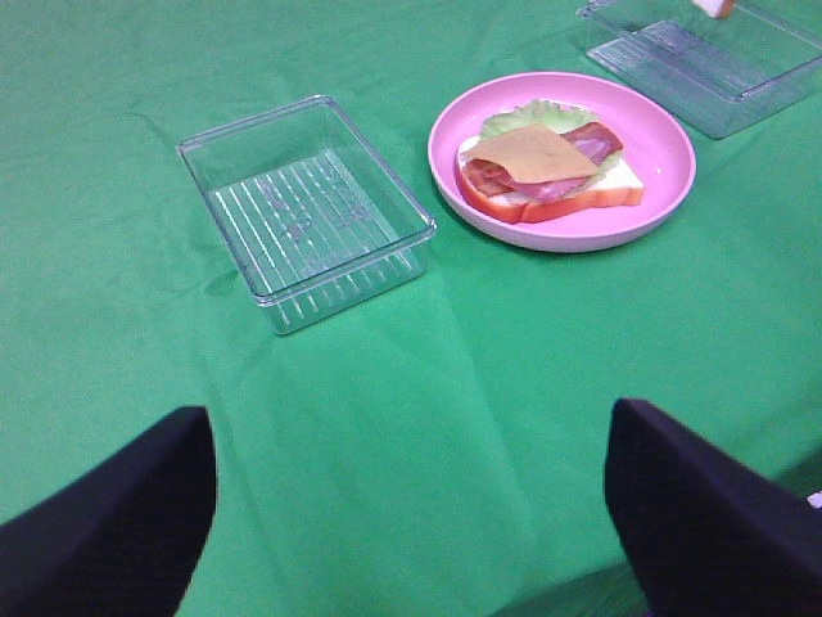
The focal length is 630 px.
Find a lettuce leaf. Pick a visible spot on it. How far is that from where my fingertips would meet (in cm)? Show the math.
Where the fingertips would meet: at (408, 447), depth ≈ 12.1 cm
Lettuce leaf: at (560, 118), depth ≈ 54.3 cm
Forward = object depth - fingertip depth = 54.3 - 12.1 = 42.2 cm
Right of the fingertips ≈ 13.0 cm
Down from the fingertips ≈ -17.0 cm
Distance = √(forward² + right² + down²) = √(42.2² + 13.0² + (-17.0)²) = 47.3 cm
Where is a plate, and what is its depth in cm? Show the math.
Location: (660, 157)
Edges: (429, 161), (695, 161)
Apparent span = 695 - 429 = 266 px
Physical span ≈ 20.8 cm
Distance = focal length × physical span / apparent span = 630 × 20.8 / 266 = 49.3 cm
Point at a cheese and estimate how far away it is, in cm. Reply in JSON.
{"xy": [532, 153], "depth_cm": 50.7}
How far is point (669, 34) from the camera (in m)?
0.675
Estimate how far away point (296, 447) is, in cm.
38.4
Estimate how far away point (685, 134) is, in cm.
52.1
